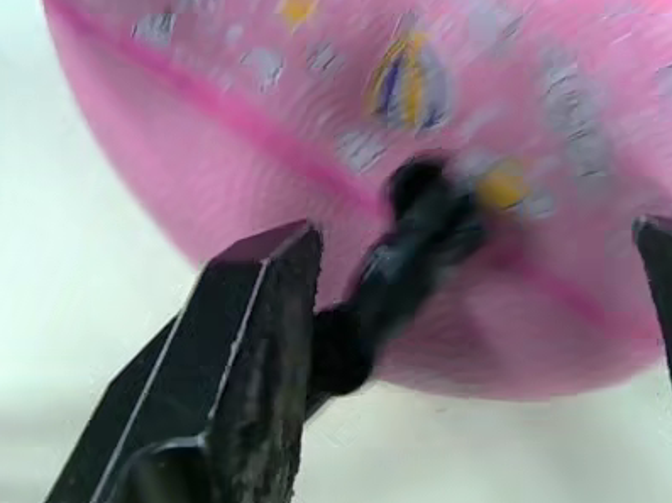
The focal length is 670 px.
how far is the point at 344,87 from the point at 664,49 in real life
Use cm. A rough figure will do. 6 cm or so.
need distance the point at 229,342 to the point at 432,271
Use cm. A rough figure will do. approx 5 cm
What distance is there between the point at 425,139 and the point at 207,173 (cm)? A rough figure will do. ~5 cm
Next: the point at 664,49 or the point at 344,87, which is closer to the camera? The point at 664,49, I think.
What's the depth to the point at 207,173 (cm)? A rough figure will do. Its depth is about 14 cm.
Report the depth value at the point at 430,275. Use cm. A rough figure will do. Estimated at 11 cm.
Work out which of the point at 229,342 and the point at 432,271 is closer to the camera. Looks like the point at 229,342.
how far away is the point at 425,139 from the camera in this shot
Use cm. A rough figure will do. 12 cm, roughly.
